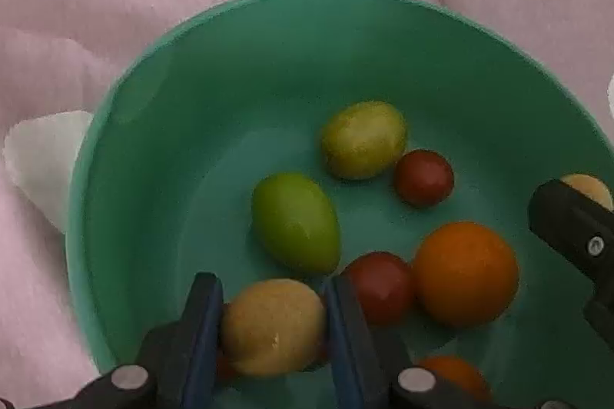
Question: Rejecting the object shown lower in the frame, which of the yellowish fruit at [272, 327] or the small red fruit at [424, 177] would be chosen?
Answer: The small red fruit.

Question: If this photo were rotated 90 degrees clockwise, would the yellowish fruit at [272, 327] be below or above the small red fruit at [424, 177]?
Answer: Above.

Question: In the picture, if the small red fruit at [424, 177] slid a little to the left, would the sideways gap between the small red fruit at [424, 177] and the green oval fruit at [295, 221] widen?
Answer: No.

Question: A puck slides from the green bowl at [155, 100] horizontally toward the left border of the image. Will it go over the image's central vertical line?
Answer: No.

